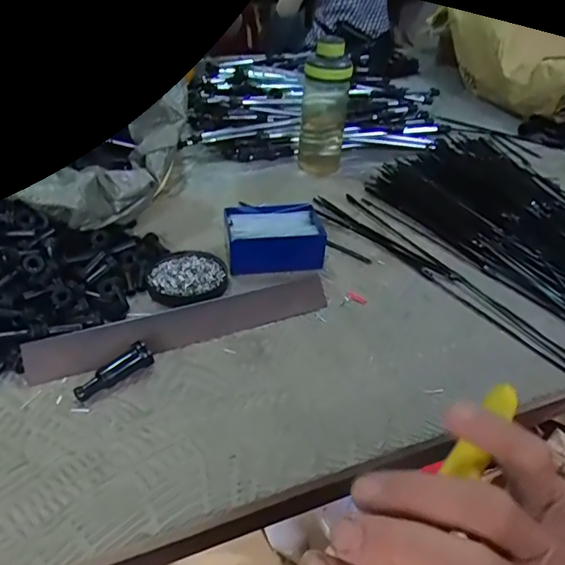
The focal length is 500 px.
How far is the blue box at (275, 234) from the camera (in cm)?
59.3
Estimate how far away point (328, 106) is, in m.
0.747
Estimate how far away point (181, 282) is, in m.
0.526
